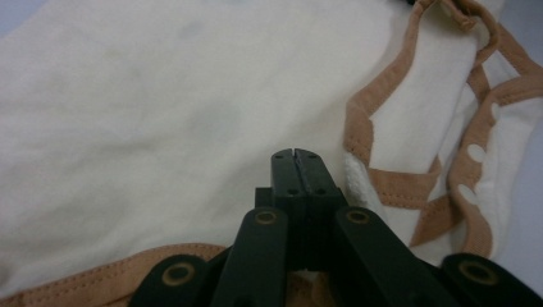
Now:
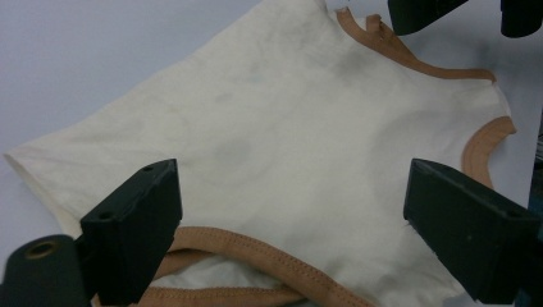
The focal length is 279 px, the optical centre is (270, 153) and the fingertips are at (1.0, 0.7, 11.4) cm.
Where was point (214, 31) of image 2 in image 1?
out of view
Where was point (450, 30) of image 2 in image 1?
out of view
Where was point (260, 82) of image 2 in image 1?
[245, 3]
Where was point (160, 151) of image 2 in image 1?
[102, 127]
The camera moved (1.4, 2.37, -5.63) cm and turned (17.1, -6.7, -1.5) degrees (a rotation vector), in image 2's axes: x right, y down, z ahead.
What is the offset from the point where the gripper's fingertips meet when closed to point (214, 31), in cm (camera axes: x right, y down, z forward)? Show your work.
In image 1: out of view, so can't triangulate
Depth ≈ 26.2 cm
Right of the camera = (x - centre x) · depth / focal length = (214 - 270) · 26.2 / 279 = -5.3 cm
Down from the camera = (y - centre y) · depth / focal length = (31 - 153) · 26.2 / 279 = -11.5 cm
From the fingertips = (right, down, depth) - fingertips = (-5.3, -11.5, 26.2) - (1.0, 0.7, 11.4) = (-6.3, -12.2, 14.8) cm
Between the fingers? no
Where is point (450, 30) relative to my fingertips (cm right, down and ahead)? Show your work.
In image 1: out of view, so can't triangulate
Depth ≈ 27.5 cm
Right of the camera ≈ 17.9 cm
Down from the camera ≈ -12.4 cm
From the fingertips = (right, down, depth) - fingertips = (17.9, -12.4, 27.5) - (1.0, 0.7, 11.4) = (16.9, -13.1, 16.1) cm
Between the fingers? no
